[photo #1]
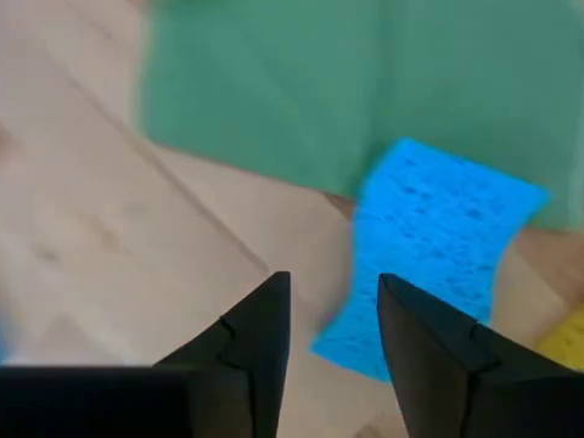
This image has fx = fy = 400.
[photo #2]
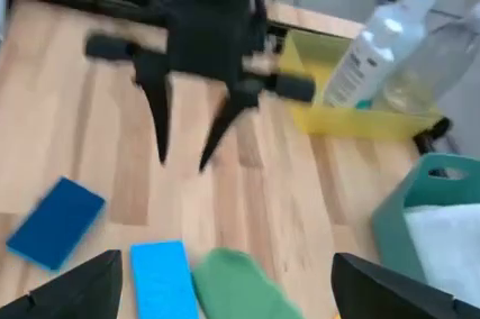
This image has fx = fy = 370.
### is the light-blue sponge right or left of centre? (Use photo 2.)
Left

